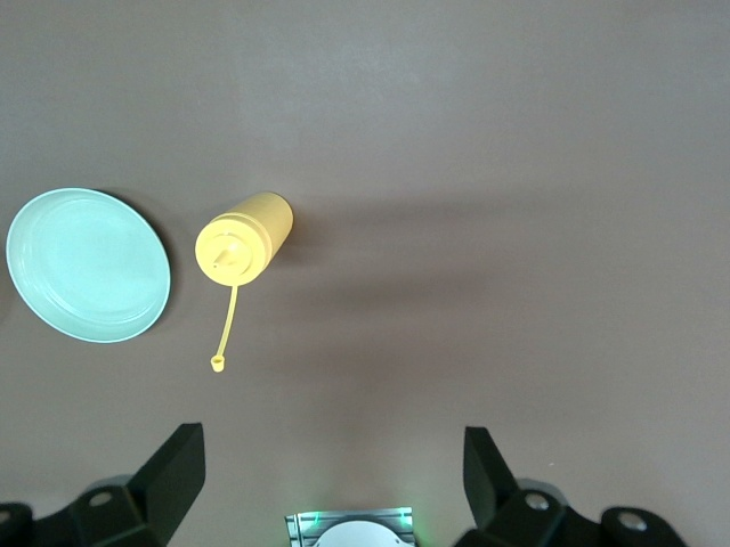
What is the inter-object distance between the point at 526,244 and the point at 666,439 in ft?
1.235

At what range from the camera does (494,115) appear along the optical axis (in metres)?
0.500

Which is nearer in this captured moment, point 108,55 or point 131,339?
point 108,55

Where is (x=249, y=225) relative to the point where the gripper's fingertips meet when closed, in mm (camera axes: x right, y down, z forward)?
(-92, -103, 219)

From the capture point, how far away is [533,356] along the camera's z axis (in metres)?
0.597

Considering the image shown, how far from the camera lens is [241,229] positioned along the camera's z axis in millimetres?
378

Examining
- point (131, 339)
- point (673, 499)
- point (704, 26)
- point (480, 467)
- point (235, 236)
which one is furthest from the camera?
point (673, 499)

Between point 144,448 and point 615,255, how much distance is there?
71.3cm

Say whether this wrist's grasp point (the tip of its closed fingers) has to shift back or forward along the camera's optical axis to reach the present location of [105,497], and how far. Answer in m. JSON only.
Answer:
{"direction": "back", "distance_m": 0.060}

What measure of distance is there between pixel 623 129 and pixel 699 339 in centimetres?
30.6

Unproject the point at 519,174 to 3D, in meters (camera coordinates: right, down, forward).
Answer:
(0.180, -0.119, 0.521)

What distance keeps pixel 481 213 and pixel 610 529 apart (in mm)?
469

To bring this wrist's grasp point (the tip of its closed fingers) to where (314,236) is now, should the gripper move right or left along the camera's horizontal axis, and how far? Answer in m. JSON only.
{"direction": "left", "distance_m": 0.055}

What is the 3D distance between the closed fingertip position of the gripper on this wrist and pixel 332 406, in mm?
481

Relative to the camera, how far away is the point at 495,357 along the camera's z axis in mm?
597

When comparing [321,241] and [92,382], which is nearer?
[321,241]

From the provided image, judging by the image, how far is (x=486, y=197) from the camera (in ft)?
1.738

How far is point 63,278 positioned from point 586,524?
0.642m

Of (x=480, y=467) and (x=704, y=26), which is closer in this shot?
(x=480, y=467)

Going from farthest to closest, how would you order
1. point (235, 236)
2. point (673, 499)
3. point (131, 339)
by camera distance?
point (673, 499)
point (131, 339)
point (235, 236)

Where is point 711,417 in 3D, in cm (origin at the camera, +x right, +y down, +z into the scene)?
(48.9, 20.3, 62.3)

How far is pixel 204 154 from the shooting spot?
520mm

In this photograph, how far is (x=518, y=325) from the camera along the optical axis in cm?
58.2

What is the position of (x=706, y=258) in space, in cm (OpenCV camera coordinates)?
(42.6, -2.2, 54.9)

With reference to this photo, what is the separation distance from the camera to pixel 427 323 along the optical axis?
58.3 centimetres

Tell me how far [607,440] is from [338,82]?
2.012 feet

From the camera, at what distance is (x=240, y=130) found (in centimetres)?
51.0
